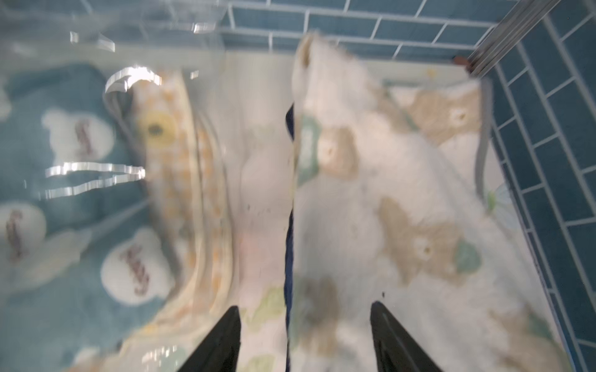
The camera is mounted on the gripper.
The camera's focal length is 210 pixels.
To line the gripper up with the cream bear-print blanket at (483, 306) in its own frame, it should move 0.148 metres to the right and 0.066 metres down.
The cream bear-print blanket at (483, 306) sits 0.170 metres from the gripper's fingertips.
